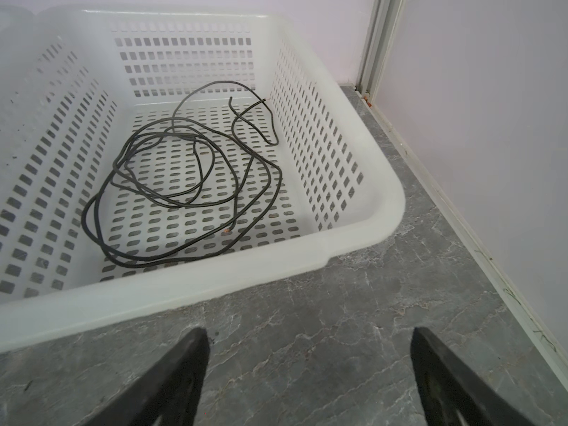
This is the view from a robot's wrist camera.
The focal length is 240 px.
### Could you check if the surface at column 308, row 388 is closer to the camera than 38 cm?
yes

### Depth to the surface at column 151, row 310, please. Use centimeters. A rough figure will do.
10 cm

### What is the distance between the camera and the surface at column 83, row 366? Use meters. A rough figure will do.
0.18 m

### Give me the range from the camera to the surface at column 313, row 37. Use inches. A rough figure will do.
16 in

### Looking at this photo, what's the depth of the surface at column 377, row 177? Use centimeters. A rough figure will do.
15 cm

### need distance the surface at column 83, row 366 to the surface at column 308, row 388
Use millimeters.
155 mm

